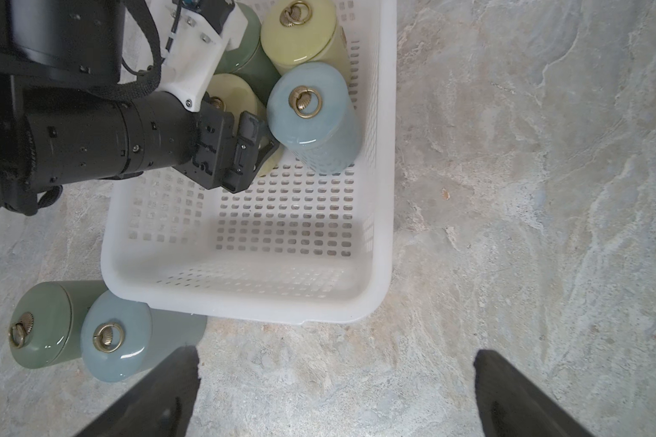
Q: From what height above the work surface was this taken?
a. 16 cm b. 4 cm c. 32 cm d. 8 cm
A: c.
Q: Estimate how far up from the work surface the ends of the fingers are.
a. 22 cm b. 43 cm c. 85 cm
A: a.
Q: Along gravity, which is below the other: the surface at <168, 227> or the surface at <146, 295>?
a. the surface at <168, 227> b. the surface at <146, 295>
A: a.
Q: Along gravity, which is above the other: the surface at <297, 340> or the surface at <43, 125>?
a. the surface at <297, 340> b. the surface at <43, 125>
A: b.
